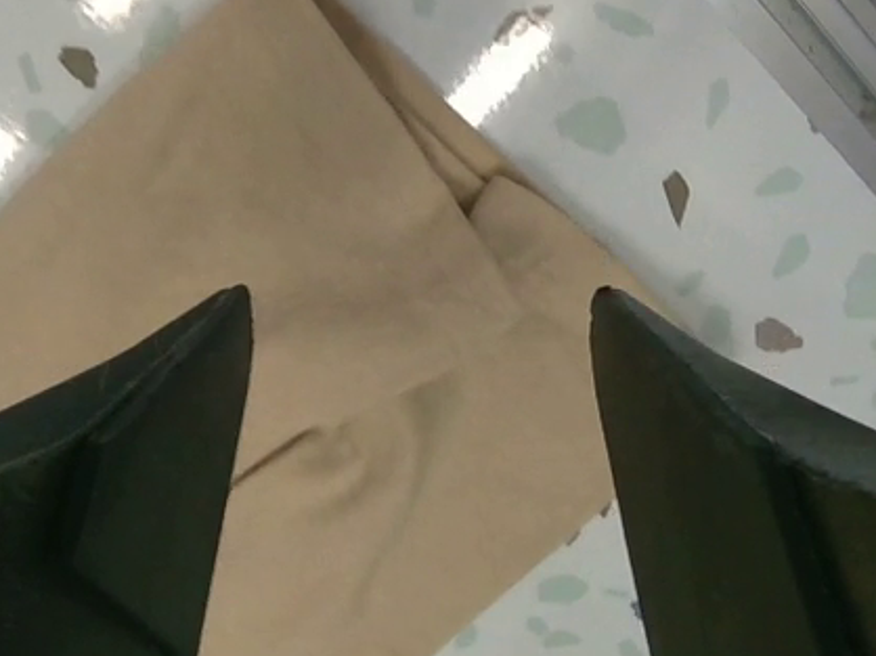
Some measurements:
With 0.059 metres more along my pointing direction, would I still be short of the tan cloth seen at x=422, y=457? No.
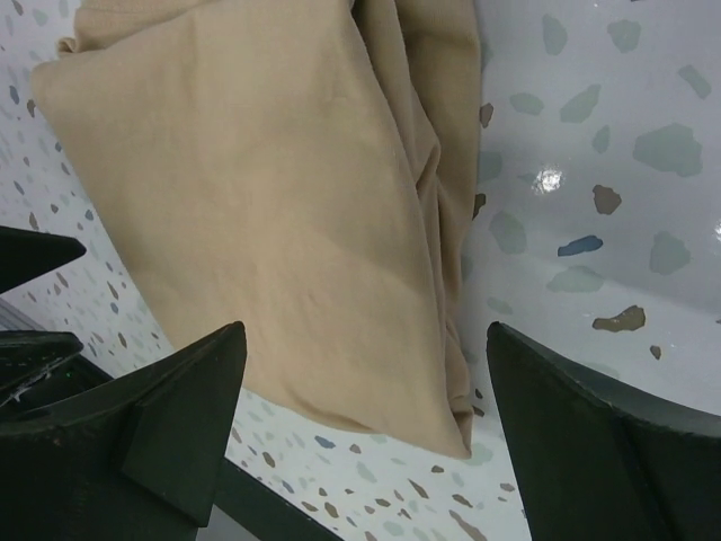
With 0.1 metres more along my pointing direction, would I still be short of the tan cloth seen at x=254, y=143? No.
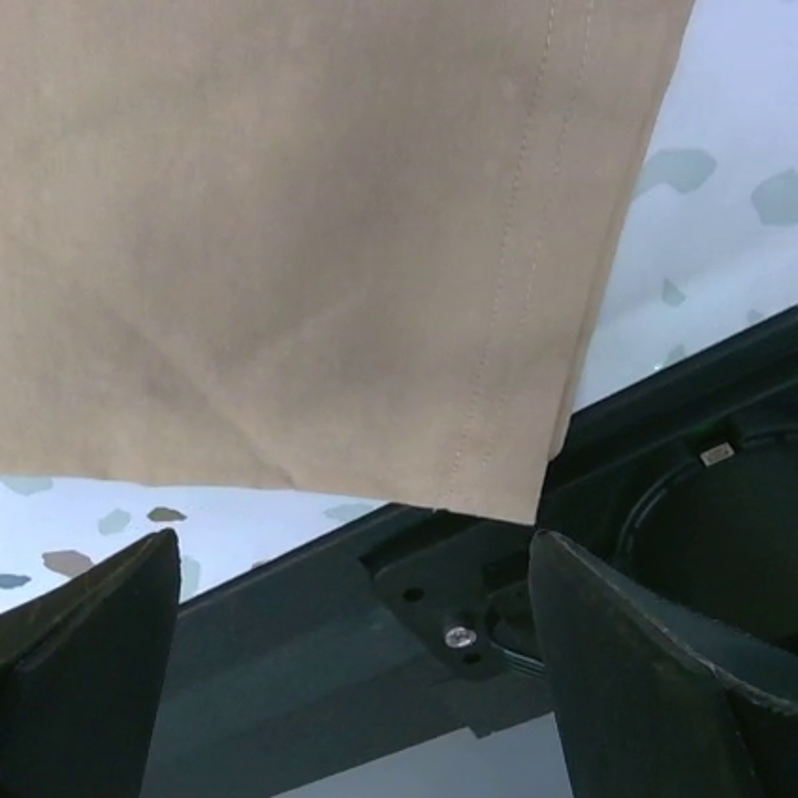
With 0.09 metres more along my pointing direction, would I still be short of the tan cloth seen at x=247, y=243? No.
